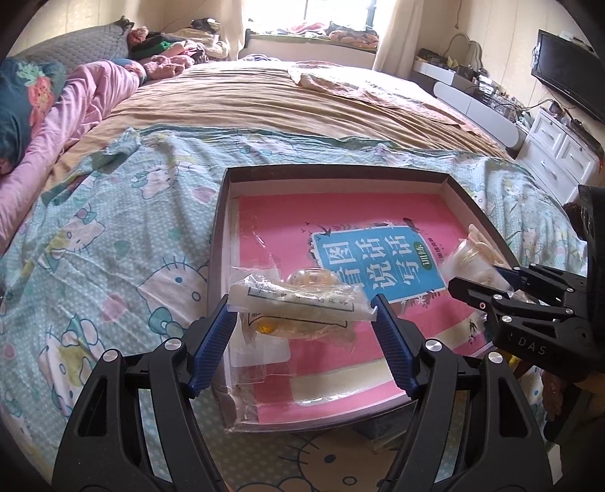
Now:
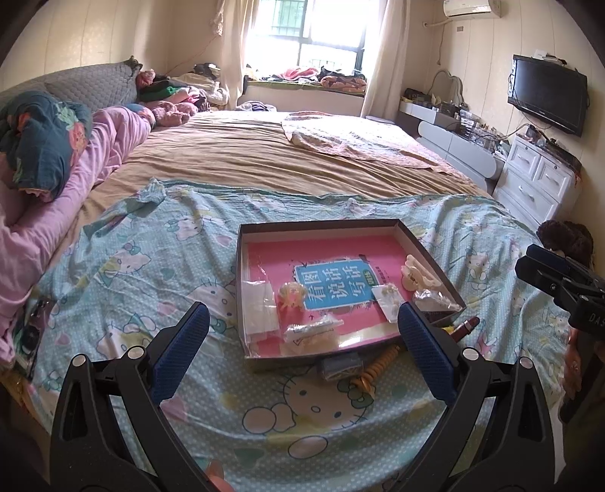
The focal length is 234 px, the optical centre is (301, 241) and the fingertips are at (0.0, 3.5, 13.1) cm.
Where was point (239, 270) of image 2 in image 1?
[220, 239]
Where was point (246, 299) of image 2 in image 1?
[233, 297]
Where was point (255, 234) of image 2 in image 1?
[250, 183]
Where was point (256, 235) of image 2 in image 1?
[251, 185]
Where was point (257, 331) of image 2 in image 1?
[252, 363]
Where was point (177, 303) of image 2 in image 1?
[127, 298]
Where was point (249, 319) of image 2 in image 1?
[238, 338]
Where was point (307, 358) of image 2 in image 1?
[342, 419]
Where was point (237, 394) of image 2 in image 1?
[222, 462]
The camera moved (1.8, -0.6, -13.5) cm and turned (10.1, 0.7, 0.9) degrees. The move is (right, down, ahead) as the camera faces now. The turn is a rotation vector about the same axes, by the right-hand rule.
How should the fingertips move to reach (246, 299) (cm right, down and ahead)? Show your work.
Same point in image 1: (233, 297)
Lens distortion: small
Without the rotation = (233, 297) rotated by (-10.1, -0.7, -0.9) degrees = (227, 345)
Disparity in y = 345 - 299 = 46 px
Pixels from centre = 345 - 241 = 104 px
Depth = (focal length * move down - pixels from centre * move ahead) / disparity = (234 * (-0.6) - 104 * (-13.5)) / 46 = (-140.4 - (-1404)) / 46 = 1263.6 / 46 = 27.5 cm
Right of the camera: about -6.8 cm
Down from the camera: about 7.1 cm
Offset = (right, down, depth) - fingertips = (-6.8, 7.1, 27.5) - (0.0, 3.5, 13.1) = (-6.8, 3.6, 14.4) cm
Would closing now pinch that exact spot? no
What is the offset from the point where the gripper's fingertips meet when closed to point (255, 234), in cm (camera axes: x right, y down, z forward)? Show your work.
Same point in image 1: (250, 183)
Lens distortion: small
Without the rotation = (250, 183) rotated by (-10.1, -0.7, -0.9) degrees = (248, 226)
Disparity in y = 226 - 234 = -8 px, too small to triangulate
Estimated depth: about 38.2 cm
Right of the camera = (x - centre x) * depth / focal length = (255 - 301) * 38.2 / 234 = -7.5 cm
Down from the camera = (y - centre y) * depth / focal length = (234 - 241) * 38.2 / 234 = -1.1 cm
Offset = (right, down, depth) - fingertips = (-7.5, -1.1, 38.2) - (0.0, 3.5, 13.1) = (-7.5, -4.6, 25.1) cm
Would closing now pinch that exact spot? no
